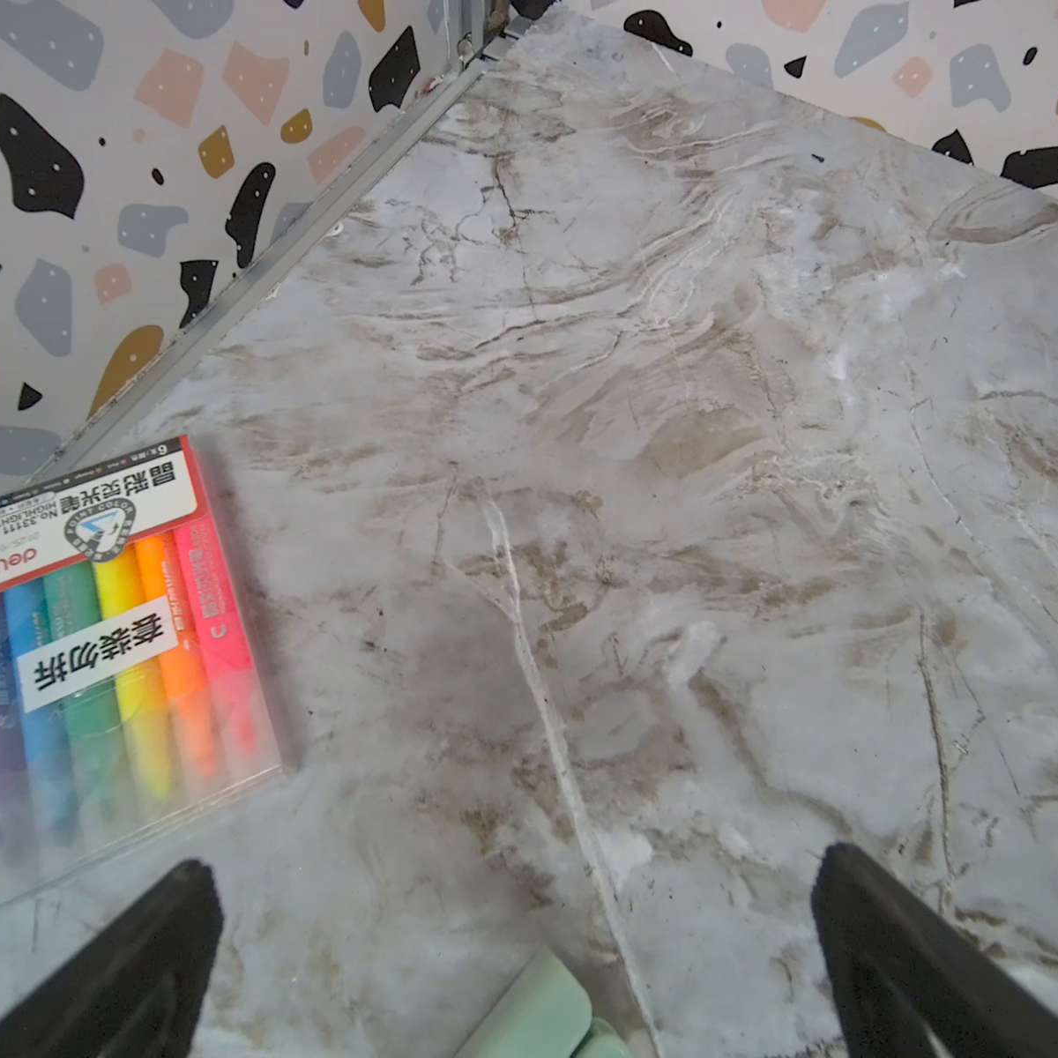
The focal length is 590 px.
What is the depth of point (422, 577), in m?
0.236
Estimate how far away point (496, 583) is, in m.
0.236
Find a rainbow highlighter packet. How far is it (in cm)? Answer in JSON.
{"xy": [117, 725], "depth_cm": 19.7}
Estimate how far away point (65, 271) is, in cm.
27.8
